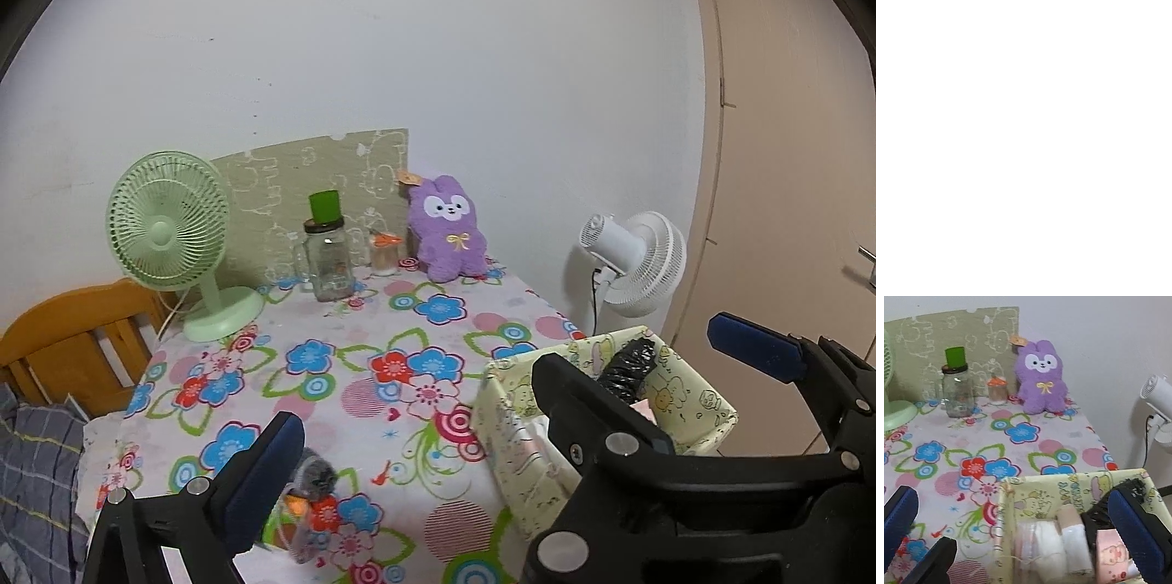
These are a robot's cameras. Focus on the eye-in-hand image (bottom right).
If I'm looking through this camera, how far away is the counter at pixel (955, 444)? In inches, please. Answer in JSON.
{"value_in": 20.5}
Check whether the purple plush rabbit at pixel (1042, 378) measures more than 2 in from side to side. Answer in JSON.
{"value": true}
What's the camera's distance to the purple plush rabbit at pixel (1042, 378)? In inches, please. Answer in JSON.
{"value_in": 24.1}
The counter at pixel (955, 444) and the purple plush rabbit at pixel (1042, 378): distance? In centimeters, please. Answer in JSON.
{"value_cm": 28.9}
